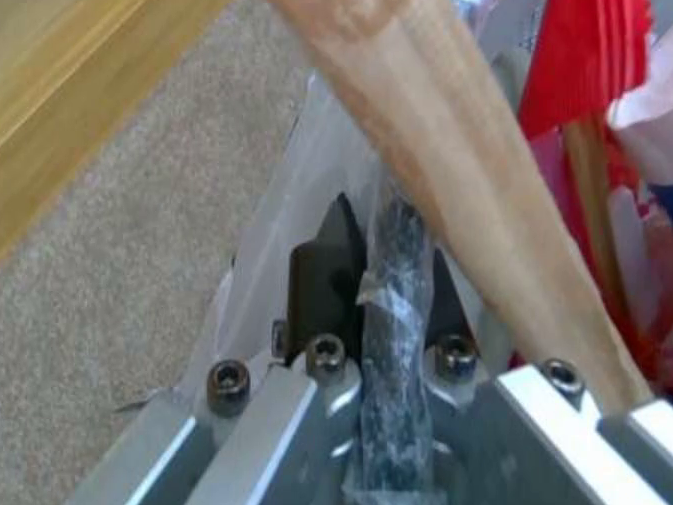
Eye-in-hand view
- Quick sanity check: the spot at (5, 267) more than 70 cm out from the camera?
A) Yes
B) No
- B) No
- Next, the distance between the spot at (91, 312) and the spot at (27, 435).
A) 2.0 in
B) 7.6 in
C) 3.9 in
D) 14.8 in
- C) 3.9 in
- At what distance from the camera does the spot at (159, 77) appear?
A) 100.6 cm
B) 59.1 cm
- B) 59.1 cm
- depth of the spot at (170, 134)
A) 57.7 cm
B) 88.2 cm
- A) 57.7 cm
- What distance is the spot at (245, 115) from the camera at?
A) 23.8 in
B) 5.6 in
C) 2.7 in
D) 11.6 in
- A) 23.8 in
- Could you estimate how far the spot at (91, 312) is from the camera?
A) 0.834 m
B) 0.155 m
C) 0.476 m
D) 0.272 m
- C) 0.476 m
